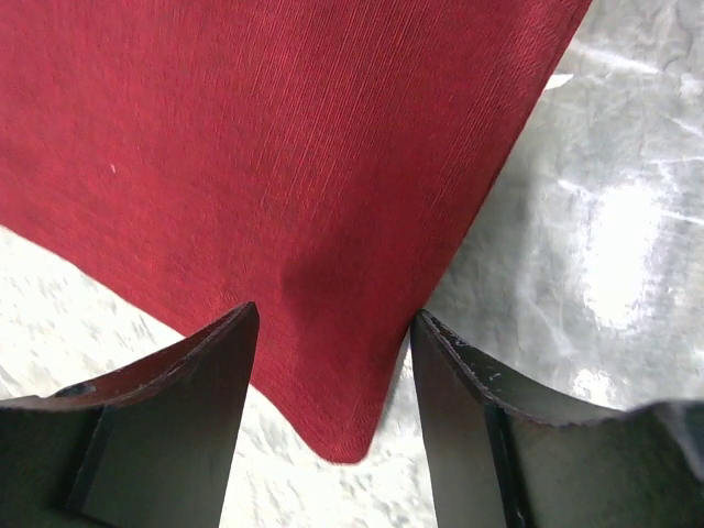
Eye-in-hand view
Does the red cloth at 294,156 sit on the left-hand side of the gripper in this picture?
Yes
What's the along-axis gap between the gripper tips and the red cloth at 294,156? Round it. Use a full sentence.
Looking down the gripper's axis, the fingertips are behind the red cloth at 294,156 by 0.05 m.
